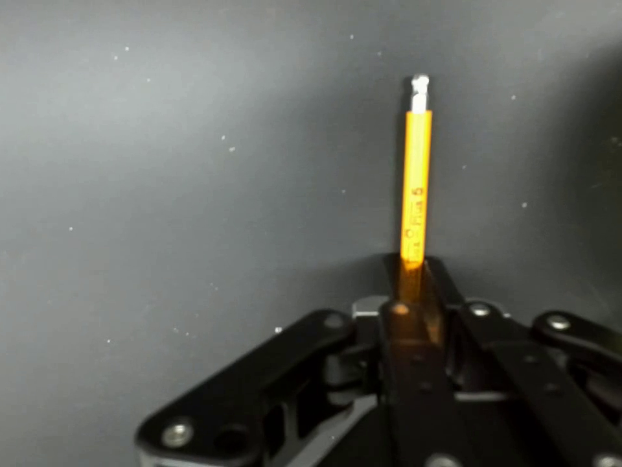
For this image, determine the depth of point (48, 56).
Approximately 0.165 meters.
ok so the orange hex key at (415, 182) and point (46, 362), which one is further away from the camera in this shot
That would be point (46, 362).
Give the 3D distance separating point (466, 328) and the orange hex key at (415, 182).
My estimate is 0.057 meters.
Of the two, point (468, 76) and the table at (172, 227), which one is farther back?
The table at (172, 227) is more distant.
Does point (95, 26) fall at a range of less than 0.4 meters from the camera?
Yes
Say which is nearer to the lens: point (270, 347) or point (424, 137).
That's point (270, 347).
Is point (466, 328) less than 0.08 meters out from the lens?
No
